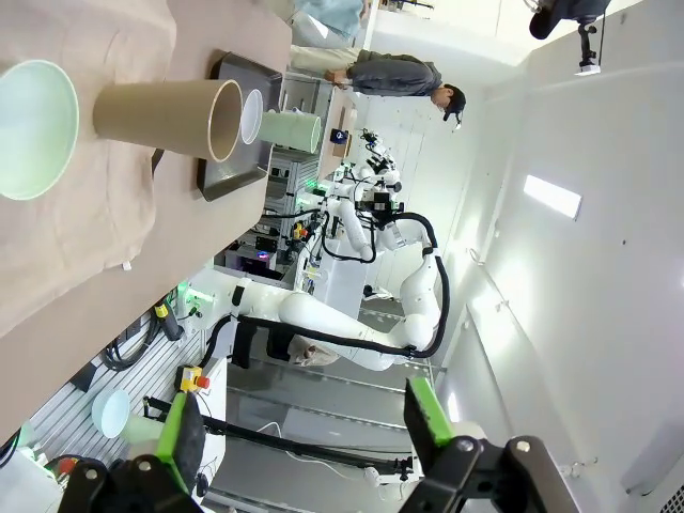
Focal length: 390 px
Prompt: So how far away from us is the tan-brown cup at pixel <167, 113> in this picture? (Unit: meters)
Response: About 0.341 m.

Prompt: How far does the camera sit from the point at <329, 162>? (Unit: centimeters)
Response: About 261.5 cm.

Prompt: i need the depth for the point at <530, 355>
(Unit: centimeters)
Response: About 263.6 cm.

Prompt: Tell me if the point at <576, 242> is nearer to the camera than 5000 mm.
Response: Yes.

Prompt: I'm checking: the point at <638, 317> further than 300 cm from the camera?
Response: No.

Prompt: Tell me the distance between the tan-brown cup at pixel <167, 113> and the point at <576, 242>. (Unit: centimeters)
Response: About 272.7 cm.

